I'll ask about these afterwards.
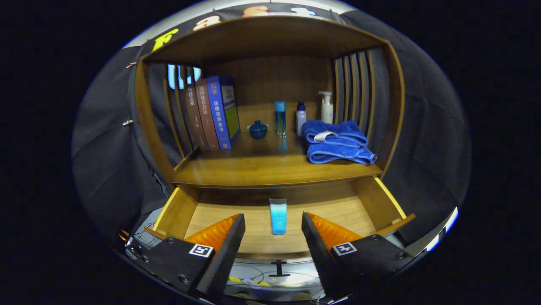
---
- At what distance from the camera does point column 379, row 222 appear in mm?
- 221 millimetres
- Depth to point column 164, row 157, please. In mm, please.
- 259 millimetres
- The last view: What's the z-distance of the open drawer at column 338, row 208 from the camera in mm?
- 318 millimetres
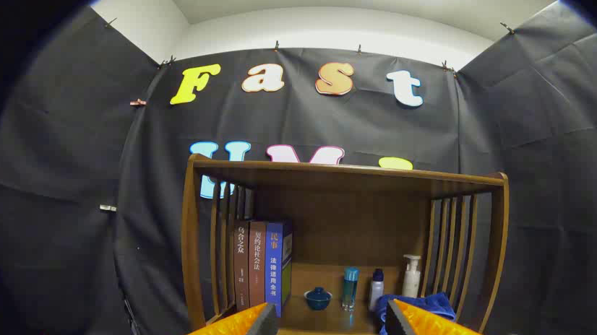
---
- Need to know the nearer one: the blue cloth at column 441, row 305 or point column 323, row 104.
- the blue cloth at column 441, row 305
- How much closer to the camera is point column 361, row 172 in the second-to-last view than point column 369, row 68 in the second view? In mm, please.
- 1028 millimetres
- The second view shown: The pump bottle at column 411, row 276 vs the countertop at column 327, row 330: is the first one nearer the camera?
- no
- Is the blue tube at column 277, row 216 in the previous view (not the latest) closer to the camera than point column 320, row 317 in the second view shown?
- yes
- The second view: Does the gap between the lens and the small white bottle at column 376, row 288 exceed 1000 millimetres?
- no
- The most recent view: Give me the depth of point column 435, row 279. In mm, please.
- 481 millimetres
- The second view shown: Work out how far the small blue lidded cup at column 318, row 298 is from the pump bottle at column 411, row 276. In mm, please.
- 261 millimetres
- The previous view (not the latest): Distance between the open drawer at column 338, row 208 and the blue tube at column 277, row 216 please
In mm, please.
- 162 millimetres
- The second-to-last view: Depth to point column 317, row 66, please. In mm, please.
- 418 millimetres
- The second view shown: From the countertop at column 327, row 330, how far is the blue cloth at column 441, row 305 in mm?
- 271 millimetres
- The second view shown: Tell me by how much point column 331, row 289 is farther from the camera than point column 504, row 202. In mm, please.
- 303 millimetres
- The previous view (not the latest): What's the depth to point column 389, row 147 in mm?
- 229 millimetres
